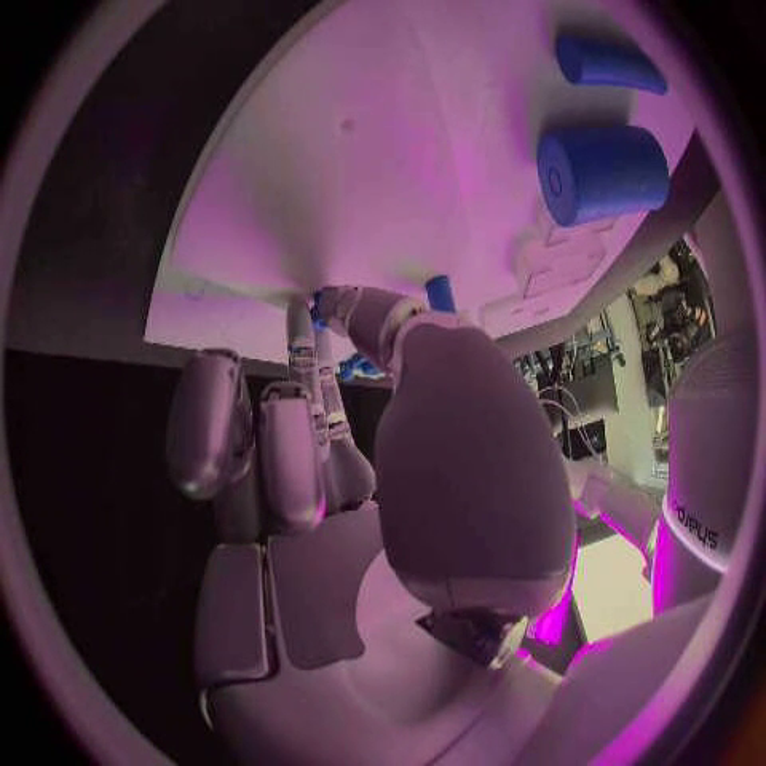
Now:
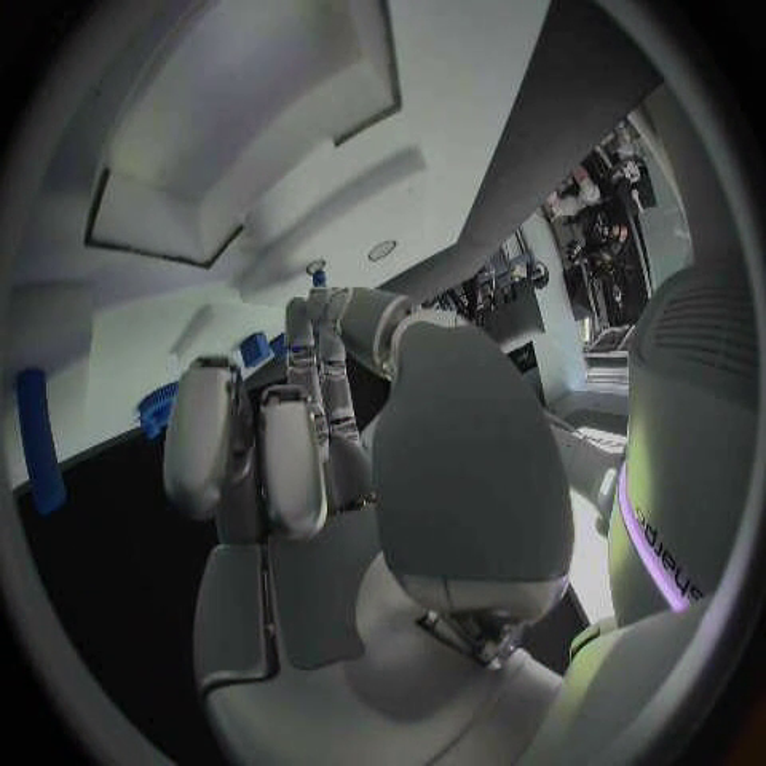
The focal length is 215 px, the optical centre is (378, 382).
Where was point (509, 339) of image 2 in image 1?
[584, 412]
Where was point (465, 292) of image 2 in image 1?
[551, 356]
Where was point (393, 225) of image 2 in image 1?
[550, 301]
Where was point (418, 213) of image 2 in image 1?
[561, 297]
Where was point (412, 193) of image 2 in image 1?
[564, 289]
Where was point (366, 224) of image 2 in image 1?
[545, 299]
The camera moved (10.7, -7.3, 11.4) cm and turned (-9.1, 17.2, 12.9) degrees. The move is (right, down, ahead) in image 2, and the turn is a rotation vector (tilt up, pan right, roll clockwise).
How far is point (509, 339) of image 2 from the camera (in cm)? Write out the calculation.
In image 1: (584, 412)
Lens distortion: too large to triangulate
Estimated depth: about 131.1 cm
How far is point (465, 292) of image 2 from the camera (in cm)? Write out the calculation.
In image 1: (551, 356)
Lens distortion: too large to triangulate
Estimated depth: about 74.8 cm
